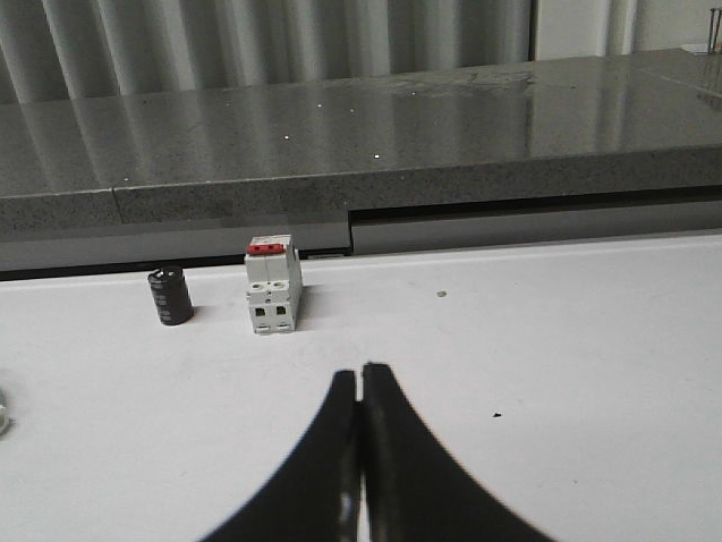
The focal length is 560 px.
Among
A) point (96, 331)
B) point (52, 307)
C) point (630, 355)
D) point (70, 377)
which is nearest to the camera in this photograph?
point (630, 355)

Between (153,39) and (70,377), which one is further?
(153,39)

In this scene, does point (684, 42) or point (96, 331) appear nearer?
point (96, 331)

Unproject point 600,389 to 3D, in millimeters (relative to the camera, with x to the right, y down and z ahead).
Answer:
(163, 80, 386)

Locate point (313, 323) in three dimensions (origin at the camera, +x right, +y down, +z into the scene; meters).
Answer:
(-0.042, 0.046, 0.489)

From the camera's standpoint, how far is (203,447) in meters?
0.37

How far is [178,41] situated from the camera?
100.9cm

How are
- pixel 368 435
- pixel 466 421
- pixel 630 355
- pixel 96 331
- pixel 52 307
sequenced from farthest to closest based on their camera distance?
pixel 52 307 → pixel 96 331 → pixel 630 355 → pixel 466 421 → pixel 368 435

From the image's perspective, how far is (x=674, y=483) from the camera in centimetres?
31.4

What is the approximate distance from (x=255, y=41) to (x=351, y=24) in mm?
177

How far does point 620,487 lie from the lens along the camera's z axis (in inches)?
12.40

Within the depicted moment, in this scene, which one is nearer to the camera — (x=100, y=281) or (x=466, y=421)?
(x=466, y=421)

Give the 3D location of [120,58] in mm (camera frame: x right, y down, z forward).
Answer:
(-441, -390, 1020)

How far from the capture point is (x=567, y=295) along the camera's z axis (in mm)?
495

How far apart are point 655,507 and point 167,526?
0.27 m

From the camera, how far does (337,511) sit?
0.07 meters

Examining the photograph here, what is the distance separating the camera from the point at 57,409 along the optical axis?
1.365 feet

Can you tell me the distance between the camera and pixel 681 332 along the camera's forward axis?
434 millimetres

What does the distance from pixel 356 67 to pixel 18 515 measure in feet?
2.95

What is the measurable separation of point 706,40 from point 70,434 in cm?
119.2

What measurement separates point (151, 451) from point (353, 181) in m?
0.30

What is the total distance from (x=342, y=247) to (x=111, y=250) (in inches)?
9.83

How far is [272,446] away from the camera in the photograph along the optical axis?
365 millimetres
